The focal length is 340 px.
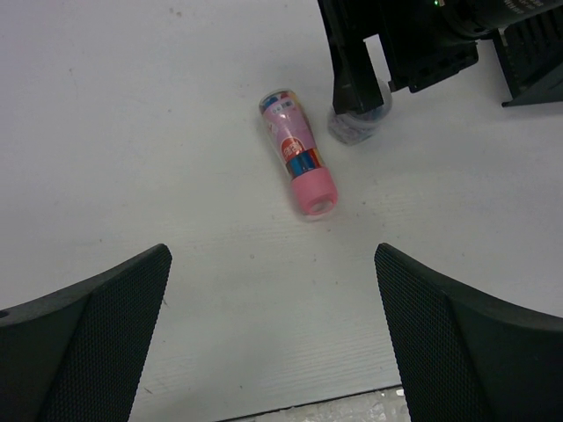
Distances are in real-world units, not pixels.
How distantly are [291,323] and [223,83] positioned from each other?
0.280 meters

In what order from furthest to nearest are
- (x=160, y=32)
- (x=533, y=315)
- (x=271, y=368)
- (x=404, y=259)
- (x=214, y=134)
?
1. (x=160, y=32)
2. (x=214, y=134)
3. (x=271, y=368)
4. (x=404, y=259)
5. (x=533, y=315)

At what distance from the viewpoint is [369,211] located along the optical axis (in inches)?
14.87

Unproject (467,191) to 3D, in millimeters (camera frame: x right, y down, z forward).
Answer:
(209, -26, 393)

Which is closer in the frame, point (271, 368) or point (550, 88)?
point (271, 368)

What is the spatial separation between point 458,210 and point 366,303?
0.152 metres

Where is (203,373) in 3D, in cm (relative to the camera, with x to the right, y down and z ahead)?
(-7.9, 15.2, 32.4)

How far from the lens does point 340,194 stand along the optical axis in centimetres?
37.9

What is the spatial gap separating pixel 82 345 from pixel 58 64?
1.381ft

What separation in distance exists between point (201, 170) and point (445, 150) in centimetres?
28.4

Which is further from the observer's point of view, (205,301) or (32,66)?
(32,66)

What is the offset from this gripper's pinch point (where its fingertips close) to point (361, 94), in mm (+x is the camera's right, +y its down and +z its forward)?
(67, -117, 118)

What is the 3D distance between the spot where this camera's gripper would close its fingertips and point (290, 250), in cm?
21.2

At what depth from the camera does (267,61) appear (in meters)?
0.413

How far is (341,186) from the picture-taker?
1.252 feet

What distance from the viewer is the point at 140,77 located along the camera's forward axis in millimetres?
394

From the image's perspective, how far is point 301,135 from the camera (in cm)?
34.8

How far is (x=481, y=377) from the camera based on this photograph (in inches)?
2.79

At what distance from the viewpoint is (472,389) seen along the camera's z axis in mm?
75

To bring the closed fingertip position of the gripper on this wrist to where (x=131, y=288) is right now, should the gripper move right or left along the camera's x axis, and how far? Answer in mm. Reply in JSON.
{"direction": "left", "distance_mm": 44}

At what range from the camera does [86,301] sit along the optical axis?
89 millimetres

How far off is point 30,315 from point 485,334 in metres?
0.100

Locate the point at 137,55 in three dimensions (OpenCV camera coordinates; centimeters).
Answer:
(-17.6, -18.6, 40.0)

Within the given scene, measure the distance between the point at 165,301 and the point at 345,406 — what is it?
200mm

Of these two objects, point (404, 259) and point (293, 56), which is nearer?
point (404, 259)

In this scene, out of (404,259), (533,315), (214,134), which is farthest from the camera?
(214,134)

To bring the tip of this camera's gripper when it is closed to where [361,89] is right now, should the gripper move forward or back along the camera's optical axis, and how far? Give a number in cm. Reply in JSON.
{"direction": "forward", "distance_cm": 11.6}
